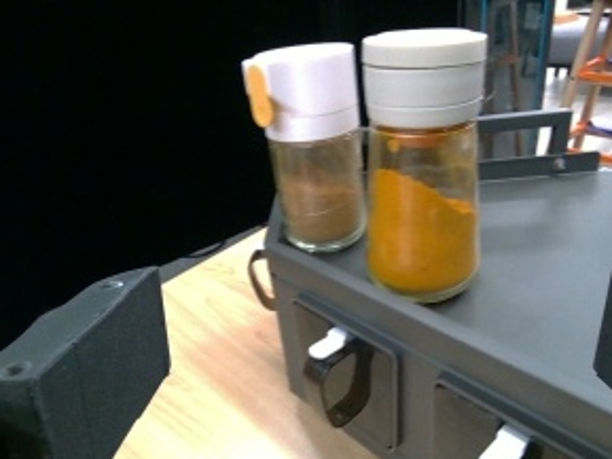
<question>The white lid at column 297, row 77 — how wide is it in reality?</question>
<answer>6.0 cm</answer>
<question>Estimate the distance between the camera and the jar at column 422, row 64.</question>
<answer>20.1 cm</answer>
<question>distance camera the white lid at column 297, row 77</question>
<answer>25.3 cm</answer>
